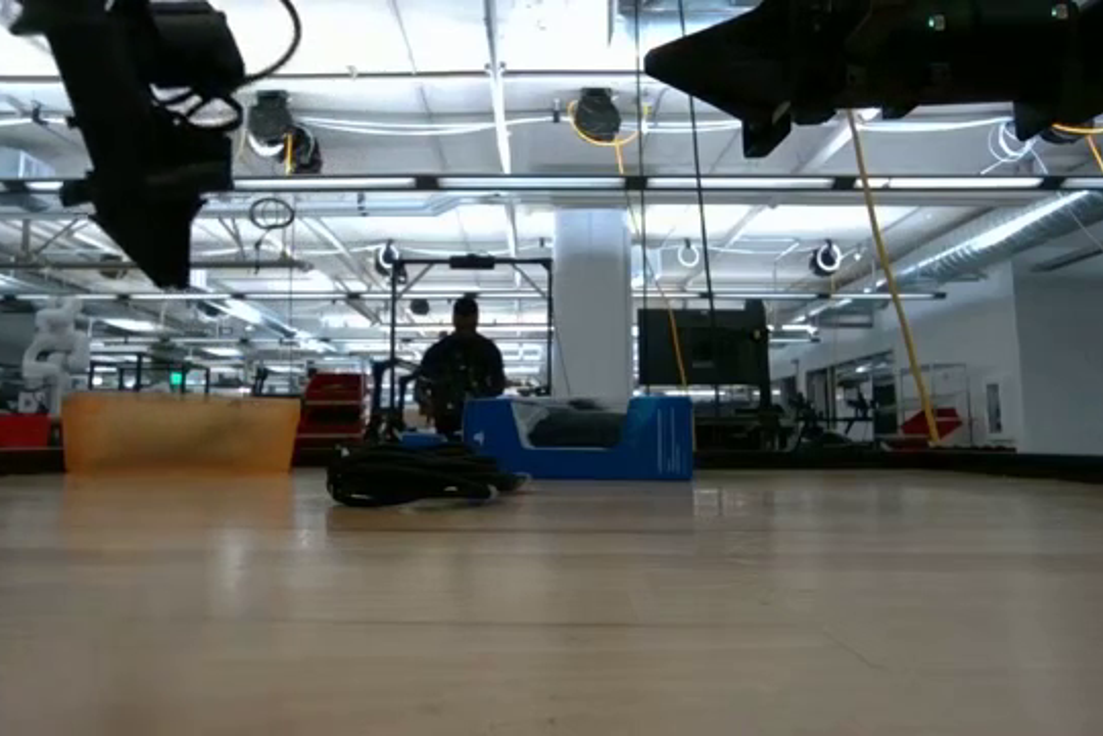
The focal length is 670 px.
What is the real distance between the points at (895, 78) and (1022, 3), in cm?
6.5
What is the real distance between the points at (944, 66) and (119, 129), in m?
0.55
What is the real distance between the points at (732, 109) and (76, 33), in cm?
46.6
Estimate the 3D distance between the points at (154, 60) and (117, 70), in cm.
3.9
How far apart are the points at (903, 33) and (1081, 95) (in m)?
0.09
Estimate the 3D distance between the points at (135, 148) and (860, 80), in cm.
50.6
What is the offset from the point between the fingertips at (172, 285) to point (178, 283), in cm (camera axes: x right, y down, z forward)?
1.3, 0.0, -1.5
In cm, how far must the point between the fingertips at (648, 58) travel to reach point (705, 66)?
3.2
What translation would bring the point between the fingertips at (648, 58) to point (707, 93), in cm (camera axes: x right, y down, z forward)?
3.3, 1.7, 0.4
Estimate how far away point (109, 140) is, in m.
0.51
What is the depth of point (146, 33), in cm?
52.4
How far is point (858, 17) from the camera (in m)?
0.27
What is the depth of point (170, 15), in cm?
53.5
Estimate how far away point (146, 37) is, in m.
0.53
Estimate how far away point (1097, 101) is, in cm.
36.0
